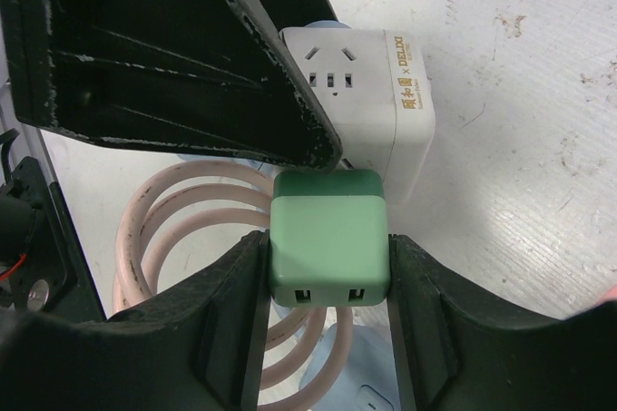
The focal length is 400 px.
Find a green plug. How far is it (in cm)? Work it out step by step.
Position in the image: (327, 217)
Opposite edges: (270, 238), (388, 237)
Size in the image = sqrt((388 - 270)^2 + (238 - 237)^2) = 118 px
Real size ≈ 3.9 cm
Depth = focal length * real size / size in the image = 400 * 3.9 / 118 = 13.2 cm
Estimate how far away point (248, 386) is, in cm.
10.4
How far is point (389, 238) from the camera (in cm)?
13.6
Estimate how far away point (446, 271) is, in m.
0.101
